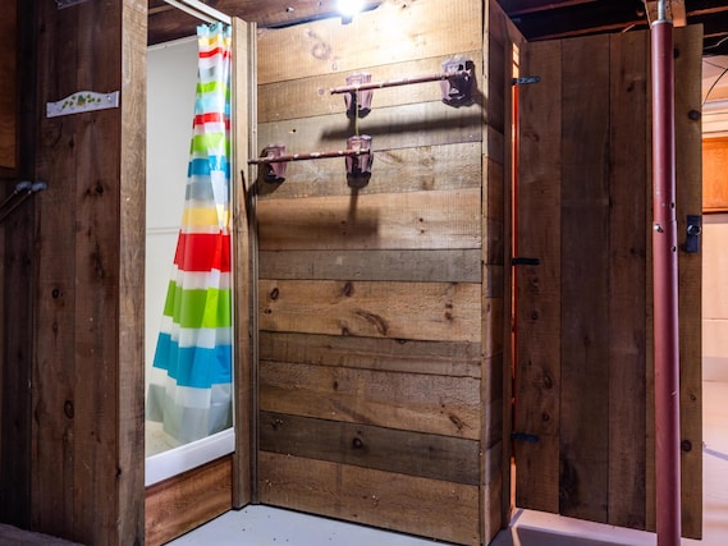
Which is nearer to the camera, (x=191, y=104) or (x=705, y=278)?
(x=191, y=104)

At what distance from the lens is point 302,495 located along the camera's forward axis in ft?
7.82

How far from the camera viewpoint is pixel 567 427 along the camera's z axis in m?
2.21

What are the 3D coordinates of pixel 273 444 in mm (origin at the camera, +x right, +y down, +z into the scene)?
(-372, 702, 2452)

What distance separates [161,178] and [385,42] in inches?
50.6

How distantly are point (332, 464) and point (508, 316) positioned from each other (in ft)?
2.92

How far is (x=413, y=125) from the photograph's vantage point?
219cm

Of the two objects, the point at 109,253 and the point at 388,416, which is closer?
the point at 109,253

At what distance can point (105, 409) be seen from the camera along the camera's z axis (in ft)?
6.05

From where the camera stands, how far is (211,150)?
7.68 feet

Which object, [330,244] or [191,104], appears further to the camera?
[191,104]

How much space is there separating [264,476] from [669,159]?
6.23 feet

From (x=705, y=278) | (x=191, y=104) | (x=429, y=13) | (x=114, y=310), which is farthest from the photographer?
(x=705, y=278)

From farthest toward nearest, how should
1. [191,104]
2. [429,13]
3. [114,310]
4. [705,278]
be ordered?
[705,278], [191,104], [429,13], [114,310]

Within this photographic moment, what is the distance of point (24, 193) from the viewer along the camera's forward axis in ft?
6.60

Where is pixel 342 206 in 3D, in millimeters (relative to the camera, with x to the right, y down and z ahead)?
(-84, -257, 2318)

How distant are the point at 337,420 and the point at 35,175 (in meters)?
1.39

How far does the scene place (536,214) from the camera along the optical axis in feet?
7.42

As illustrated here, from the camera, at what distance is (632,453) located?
212 centimetres

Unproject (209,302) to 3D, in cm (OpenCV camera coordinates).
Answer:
(-60, 11, 230)

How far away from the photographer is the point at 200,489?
2245mm

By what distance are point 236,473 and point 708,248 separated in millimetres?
4696

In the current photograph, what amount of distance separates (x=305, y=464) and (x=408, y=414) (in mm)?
503
